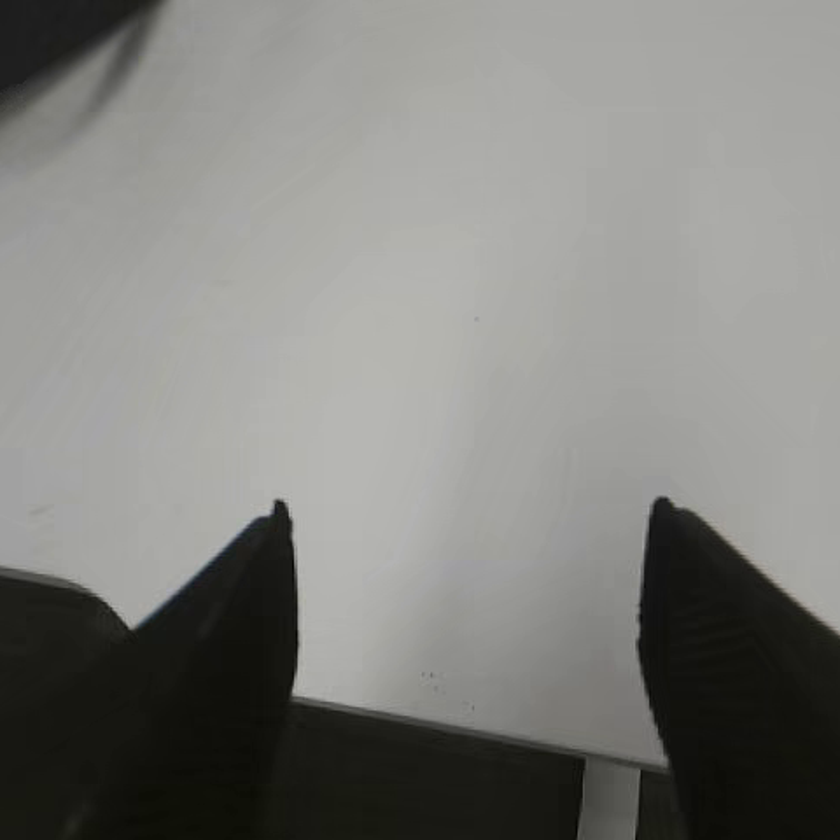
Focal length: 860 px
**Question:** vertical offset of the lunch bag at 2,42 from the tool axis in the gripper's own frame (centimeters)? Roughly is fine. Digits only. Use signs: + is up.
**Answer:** +5

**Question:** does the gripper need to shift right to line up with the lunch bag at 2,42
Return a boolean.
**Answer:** False

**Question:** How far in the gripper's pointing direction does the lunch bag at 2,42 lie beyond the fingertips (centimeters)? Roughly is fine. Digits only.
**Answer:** 35

